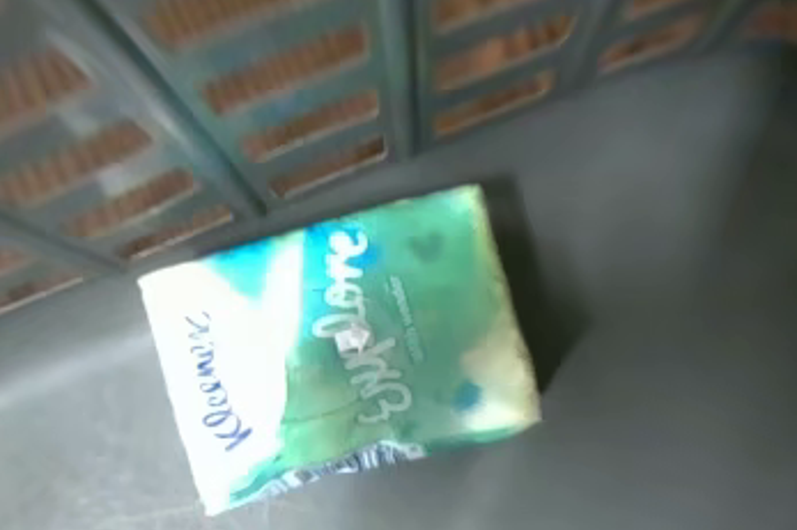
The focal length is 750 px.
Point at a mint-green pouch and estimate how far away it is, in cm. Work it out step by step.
Location: (347, 368)
Endpoints: (308, 228), (374, 467)
Size in pixels = sqrt((374 - 308)^2 + (467 - 228)^2) = 248 px
Real size ≈ 5.0 cm
Depth = focal length * real size / size in pixels = 750 * 5.0 / 248 = 15.1 cm
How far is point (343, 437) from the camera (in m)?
0.151
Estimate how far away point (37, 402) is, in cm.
18.3
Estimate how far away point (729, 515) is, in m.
0.171
